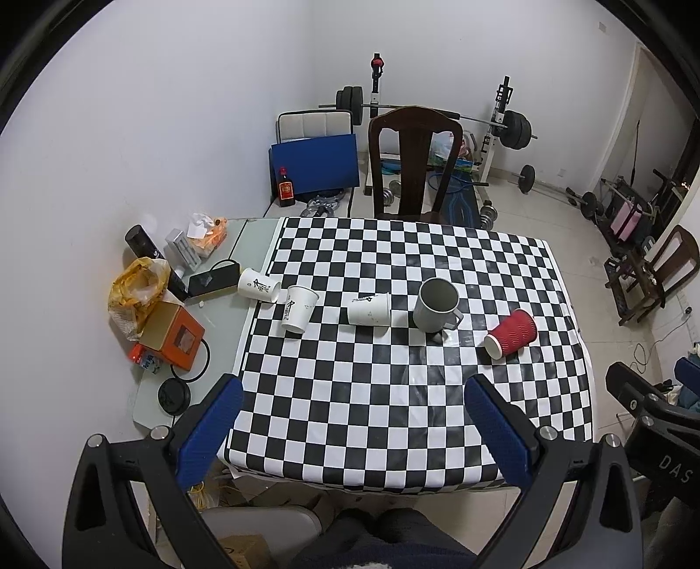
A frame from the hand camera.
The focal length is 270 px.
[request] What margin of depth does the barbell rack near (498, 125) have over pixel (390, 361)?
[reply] 988 millimetres.
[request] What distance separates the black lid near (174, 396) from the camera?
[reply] 492 millimetres.
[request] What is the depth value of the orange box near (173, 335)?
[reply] 487 millimetres.
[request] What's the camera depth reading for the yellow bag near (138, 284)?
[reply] 463 millimetres.
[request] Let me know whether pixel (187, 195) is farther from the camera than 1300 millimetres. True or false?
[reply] False.
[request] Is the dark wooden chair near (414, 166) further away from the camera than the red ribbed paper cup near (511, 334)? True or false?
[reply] True.
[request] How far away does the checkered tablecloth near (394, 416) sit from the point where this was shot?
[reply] 495 millimetres.
